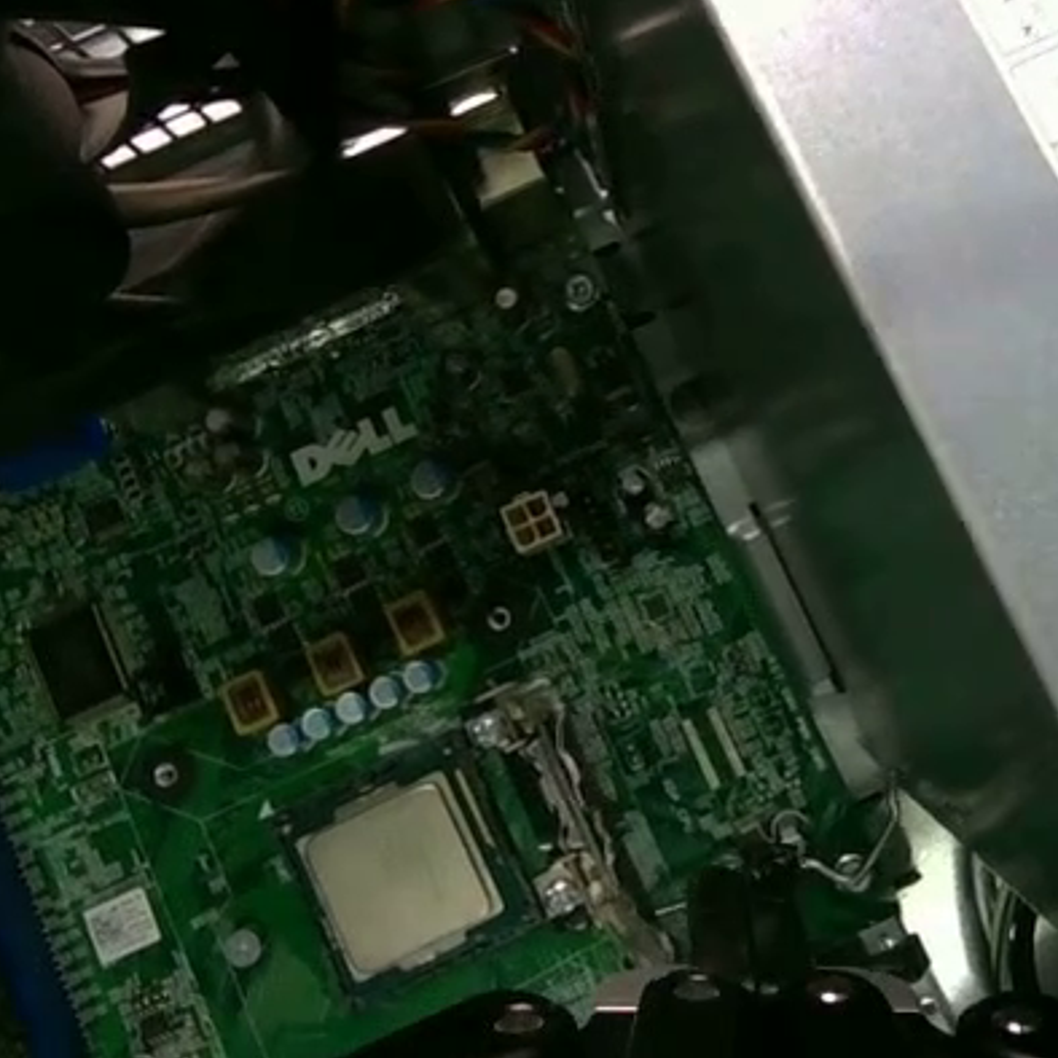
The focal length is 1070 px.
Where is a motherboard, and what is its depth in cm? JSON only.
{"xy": [363, 678], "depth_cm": 21.2}
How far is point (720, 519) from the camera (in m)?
0.227
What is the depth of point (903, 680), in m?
0.143
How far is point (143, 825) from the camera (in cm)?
21.6
